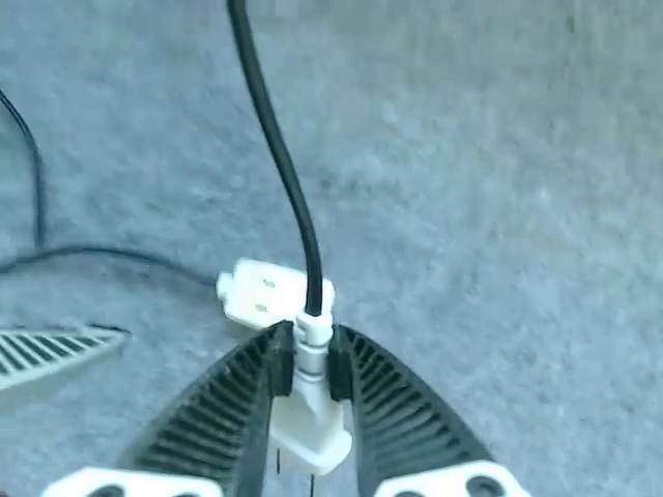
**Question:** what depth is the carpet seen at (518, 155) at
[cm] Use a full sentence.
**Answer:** The distance between the lens and the carpet seen at (518, 155) is 24.7 centimetres.

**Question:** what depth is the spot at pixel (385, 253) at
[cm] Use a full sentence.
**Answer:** The distance between the lens and the spot at pixel (385, 253) is 24.1 centimetres.

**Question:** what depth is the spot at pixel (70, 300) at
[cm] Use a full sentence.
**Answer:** The distance between the lens and the spot at pixel (70, 300) is 24.1 centimetres.

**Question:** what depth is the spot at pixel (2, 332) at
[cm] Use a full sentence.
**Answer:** The distance between the lens and the spot at pixel (2, 332) is 12.5 centimetres.

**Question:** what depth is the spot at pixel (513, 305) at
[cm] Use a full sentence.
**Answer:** The distance between the lens and the spot at pixel (513, 305) is 23.5 centimetres.

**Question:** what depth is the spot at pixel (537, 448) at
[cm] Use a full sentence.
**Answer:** The distance between the lens and the spot at pixel (537, 448) is 22.5 centimetres.

